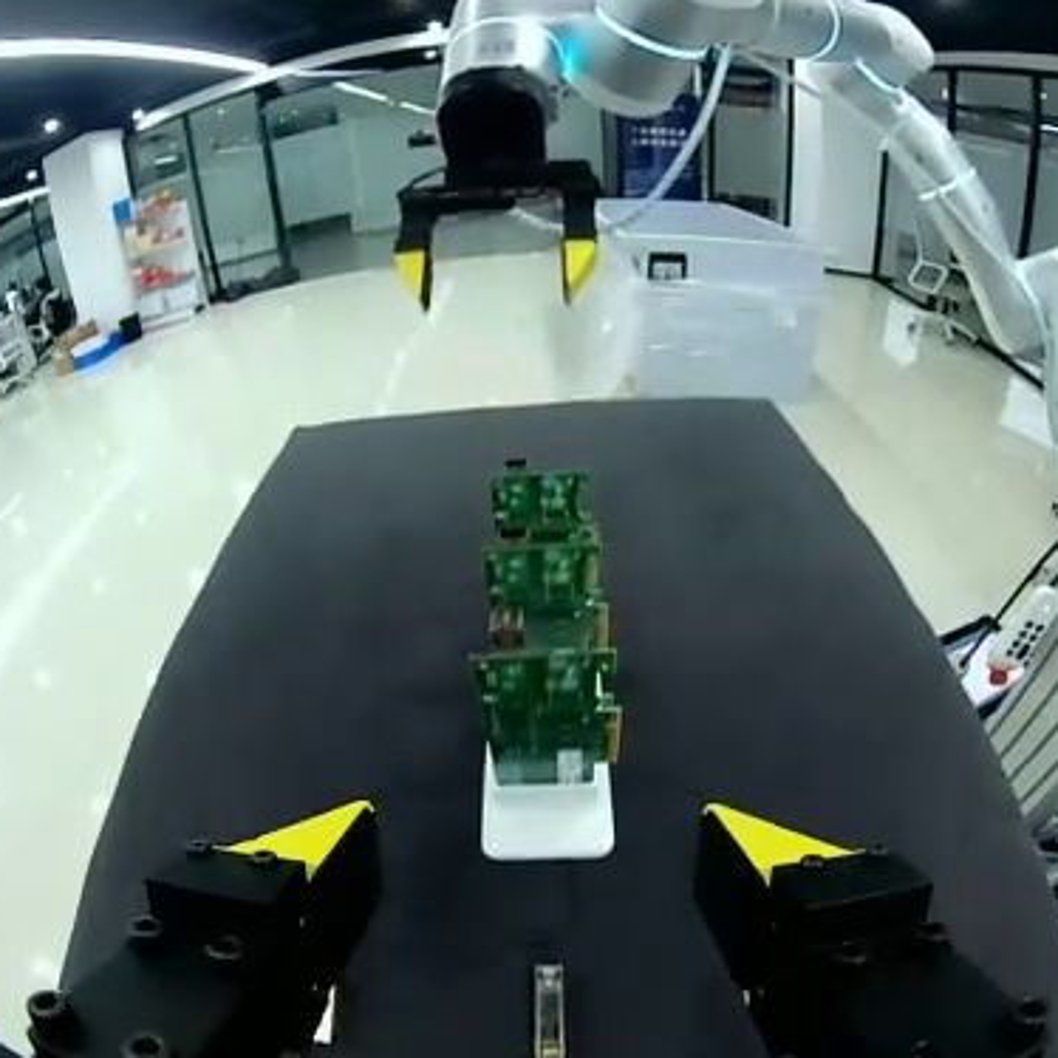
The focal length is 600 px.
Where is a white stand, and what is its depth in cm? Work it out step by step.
Position in the image: (527, 821)
Edges: (485, 804), (609, 804)
Apparent span = 609 - 485 = 124 px
Real span ≈ 7.8 cm
Depth = focal length · real span / apparent span = 600 · 7.8 / 124 = 37.7 cm
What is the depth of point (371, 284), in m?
4.684
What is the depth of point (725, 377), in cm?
247.0
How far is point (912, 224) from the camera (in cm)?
417.1
